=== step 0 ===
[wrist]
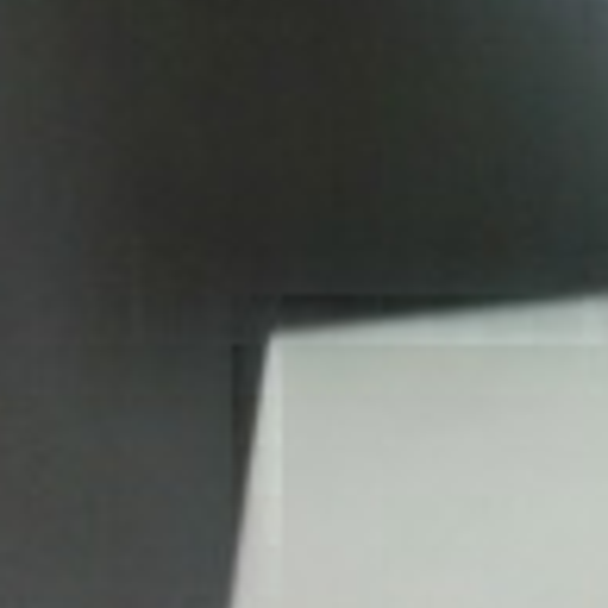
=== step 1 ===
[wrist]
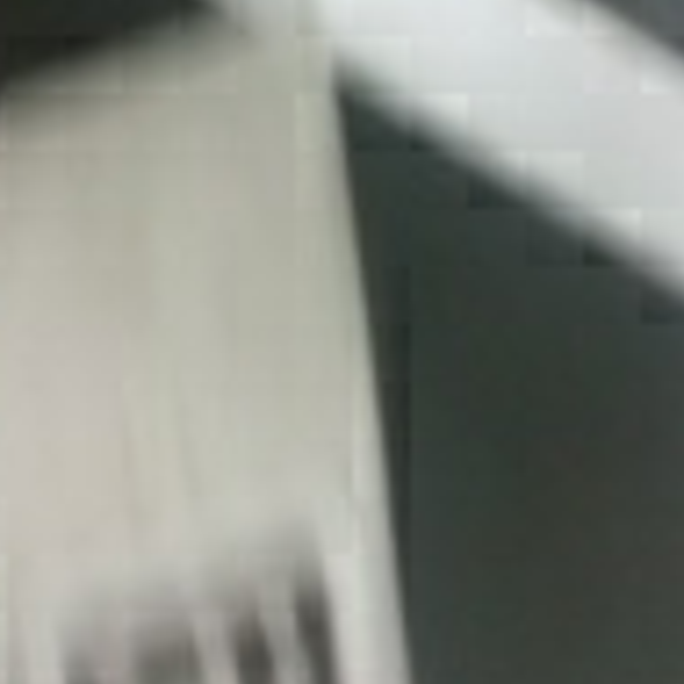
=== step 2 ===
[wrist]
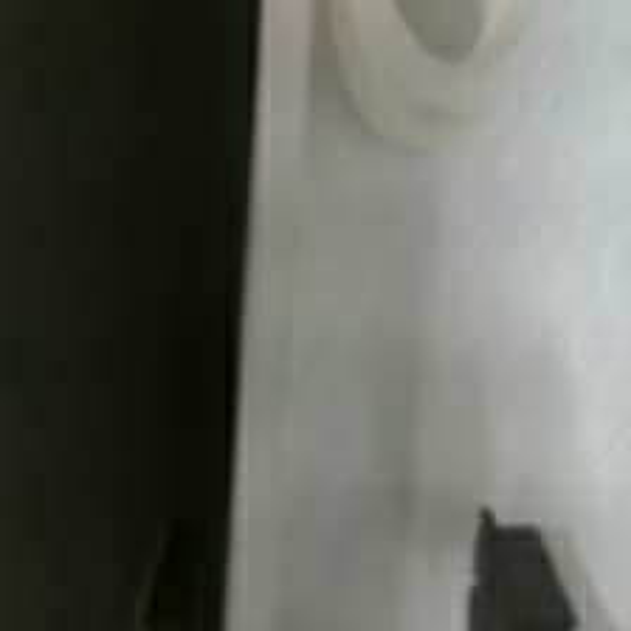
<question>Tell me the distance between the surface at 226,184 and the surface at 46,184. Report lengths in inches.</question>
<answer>~1.5 inches.</answer>
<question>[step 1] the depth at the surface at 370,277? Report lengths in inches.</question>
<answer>~4.0 inches.</answer>
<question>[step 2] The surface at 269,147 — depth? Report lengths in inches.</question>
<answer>~3.8 inches.</answer>
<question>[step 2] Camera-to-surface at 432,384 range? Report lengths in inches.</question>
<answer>~3.9 inches.</answer>
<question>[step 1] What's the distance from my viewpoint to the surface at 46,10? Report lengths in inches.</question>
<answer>~3.8 inches.</answer>
